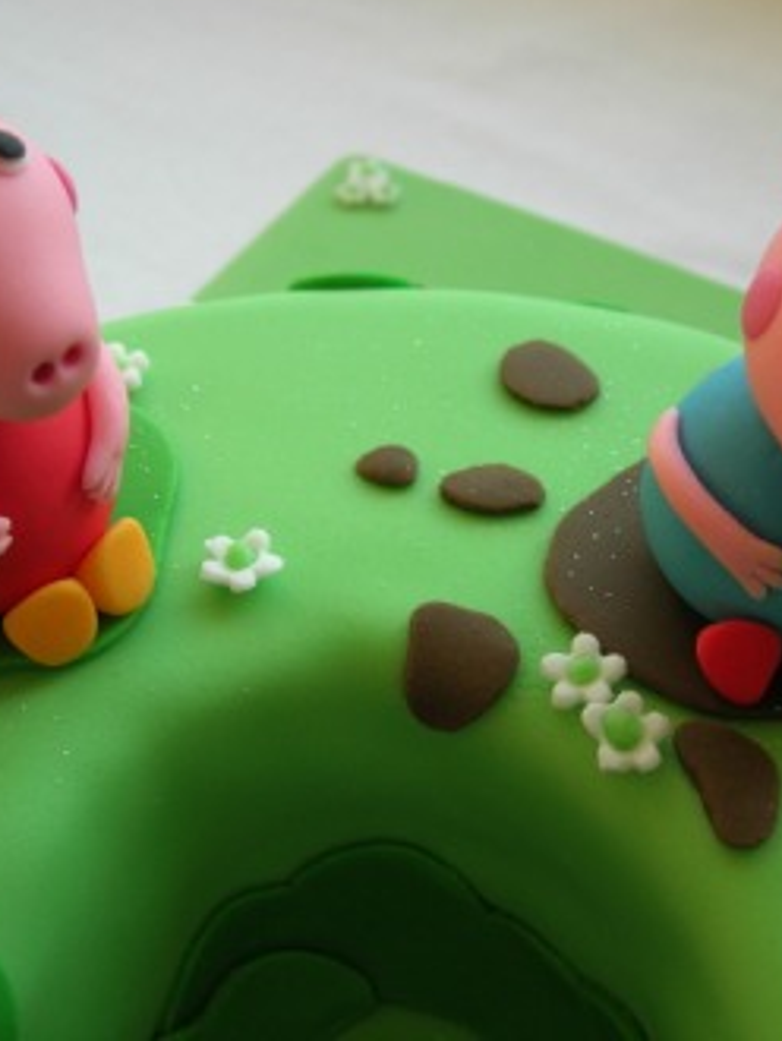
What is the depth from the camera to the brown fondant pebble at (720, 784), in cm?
21.3
